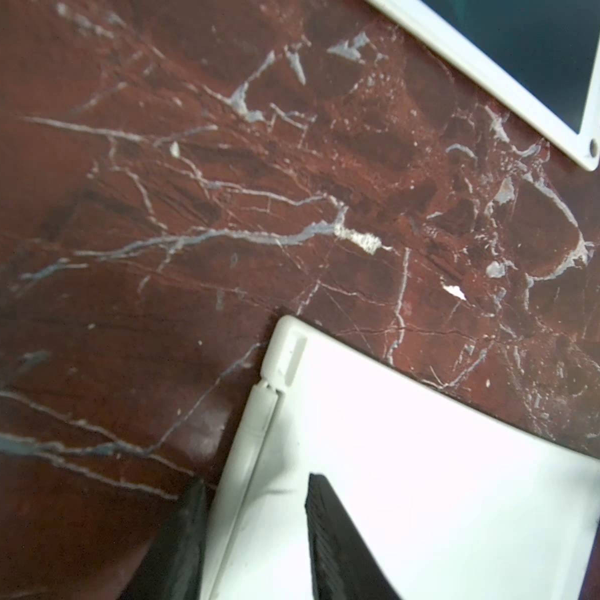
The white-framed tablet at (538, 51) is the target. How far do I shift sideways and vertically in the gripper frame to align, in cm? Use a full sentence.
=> Aligning the claw with the white-framed tablet at (538, 51) in the gripper's own frame takes 11.7 cm right and 11.1 cm up.
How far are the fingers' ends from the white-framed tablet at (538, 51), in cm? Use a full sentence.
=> From the end effector fingertips to the white-framed tablet at (538, 51) it is 19.3 cm.
